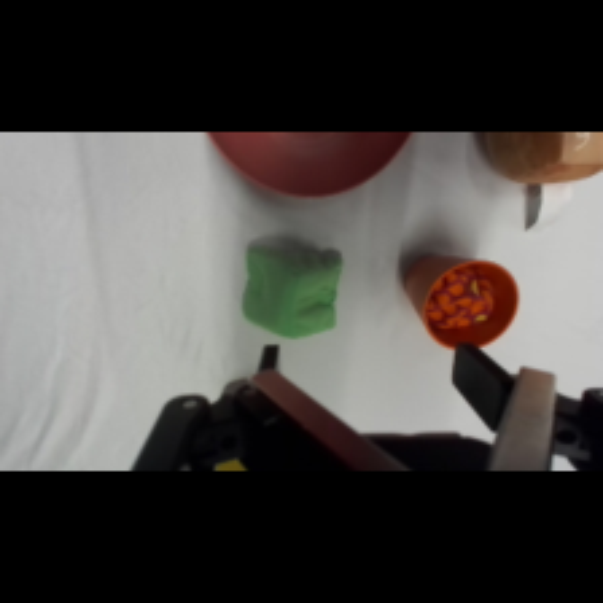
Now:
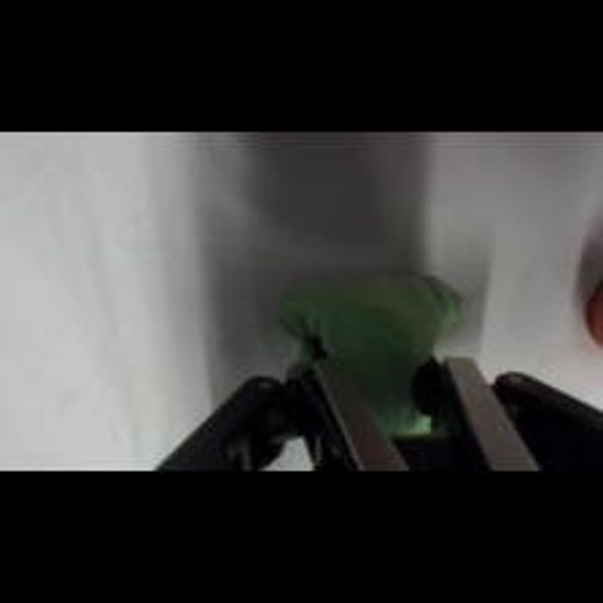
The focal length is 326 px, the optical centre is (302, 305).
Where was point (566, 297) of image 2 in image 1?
[391, 274]
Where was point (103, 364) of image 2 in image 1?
[161, 288]
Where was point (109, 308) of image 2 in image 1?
[167, 259]
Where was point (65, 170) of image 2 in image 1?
[156, 194]
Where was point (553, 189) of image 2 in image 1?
[381, 221]
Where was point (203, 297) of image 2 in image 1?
[213, 258]
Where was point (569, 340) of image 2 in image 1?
[394, 296]
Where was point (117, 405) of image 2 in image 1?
[165, 309]
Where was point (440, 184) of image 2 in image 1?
[328, 214]
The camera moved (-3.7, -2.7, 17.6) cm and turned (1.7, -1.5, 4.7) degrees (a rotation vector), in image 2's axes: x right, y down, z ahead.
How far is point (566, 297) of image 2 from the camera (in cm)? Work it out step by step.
In image 1: (391, 274)
Lens distortion: small
Without the rotation = (391, 274) rotated by (-1.7, 1.5, -4.7) degrees = (398, 276)
Disparity in x = 398 − 566 = -168 px
Pixels from centre = 398 − 302 = 96 px
Depth = (focal length × move right − pixels from centre × move ahead) ÷ disparity = (326 × (-3.7) − 96 × 17.6) ÷ (-168) = (-1206.2 − 1689.6) ÷ (-168) = -2895.8 ÷ (-168) = 17.2 cm
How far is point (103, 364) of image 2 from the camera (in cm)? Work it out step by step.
In image 1: (161, 288)
Lens distortion: small
Without the rotation = (161, 288) rotated by (-1.7, 1.5, -4.7) degrees = (171, 309)
Disparity in x = 171 − 103 = 68 px
Pixels from centre = 171 − 302 = -131 px
Depth = (focal length × move right − pixels from centre × move ahead) ÷ disparity = (326 × (-3.7) − (-131) × 17.6) ÷ 68 = (-1206.2 − (-2305.6)) ÷ 68 = 1099.4 ÷ 68 = 16.2 cm
